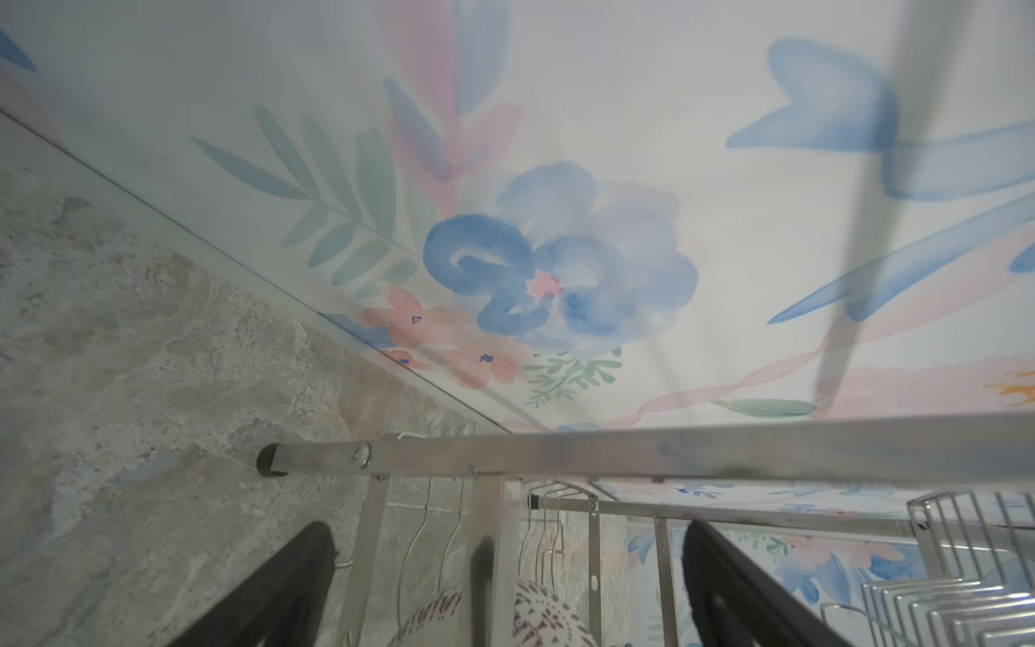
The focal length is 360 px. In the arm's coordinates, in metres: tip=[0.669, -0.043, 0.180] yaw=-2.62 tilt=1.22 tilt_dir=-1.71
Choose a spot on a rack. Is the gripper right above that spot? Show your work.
Rack: pixel (925, 452)
Where the gripper would land: (209, 518)
Gap right in the picture ≈ 0.020 m
Gap up in the picture ≈ 0.019 m
Picture right, in the arm's axes = (cos(yaw), sin(yaw)) = (cos(-2.62), sin(-2.62)) = (-0.867, -0.498)
Picture up, in the arm's axes = (-sin(yaw), cos(yaw)) = (0.498, -0.867)
Move = gap right × picture right + gap up × picture up = 0.020 × (-0.867, -0.498) + 0.019 × (0.498, -0.867) = (-0.008, -0.026) m
Target = tip + move = (0.669, -0.043) + (-0.008, -0.026) = (0.661, -0.069) m
Length of the move = √((-0.008)² + (-0.026)²) = 0.027 m
Lined up (within 0.02 m)? 0.027 ≥ 0.02, so no
